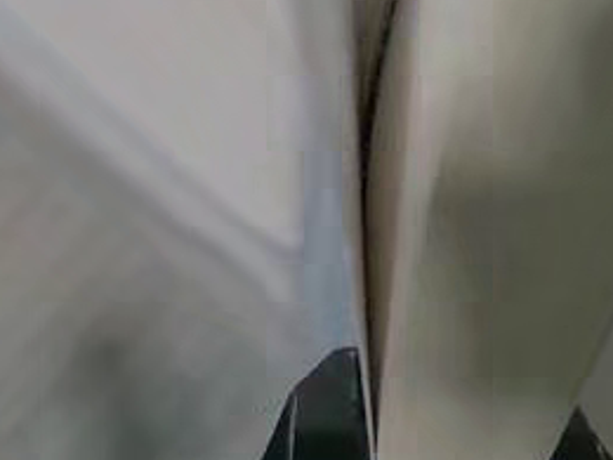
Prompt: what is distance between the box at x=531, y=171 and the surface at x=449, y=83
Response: 0.3 inches

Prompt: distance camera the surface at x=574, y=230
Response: 2.4 inches

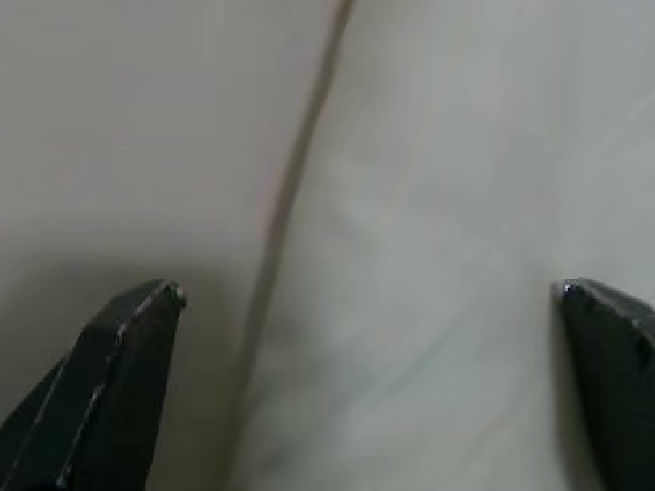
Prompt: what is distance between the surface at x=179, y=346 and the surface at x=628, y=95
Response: 3.6 inches

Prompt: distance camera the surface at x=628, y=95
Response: 4.6 inches

